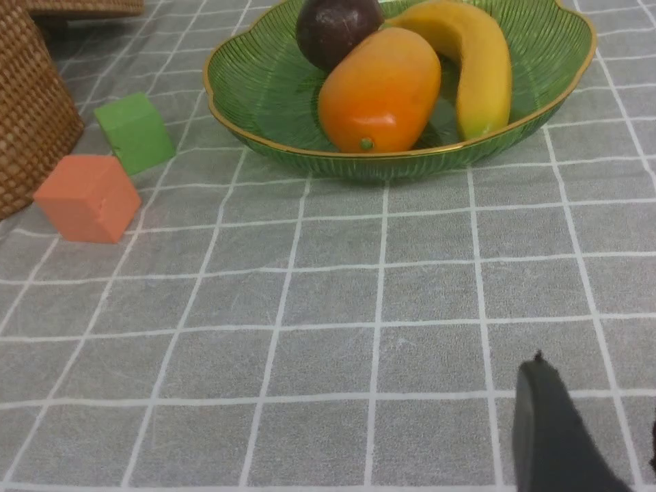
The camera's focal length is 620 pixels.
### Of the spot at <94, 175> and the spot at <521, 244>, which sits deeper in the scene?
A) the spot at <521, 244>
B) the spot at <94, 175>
B) the spot at <94, 175>

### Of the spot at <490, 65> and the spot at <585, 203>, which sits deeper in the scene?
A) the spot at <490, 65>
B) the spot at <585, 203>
A) the spot at <490, 65>

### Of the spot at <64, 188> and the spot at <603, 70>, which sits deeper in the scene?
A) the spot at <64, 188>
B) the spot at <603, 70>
B) the spot at <603, 70>

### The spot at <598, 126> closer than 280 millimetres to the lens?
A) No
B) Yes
A) No

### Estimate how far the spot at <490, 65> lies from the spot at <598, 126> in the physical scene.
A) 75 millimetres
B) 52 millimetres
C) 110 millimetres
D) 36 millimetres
A) 75 millimetres

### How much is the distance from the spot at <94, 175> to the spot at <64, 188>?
17 millimetres.

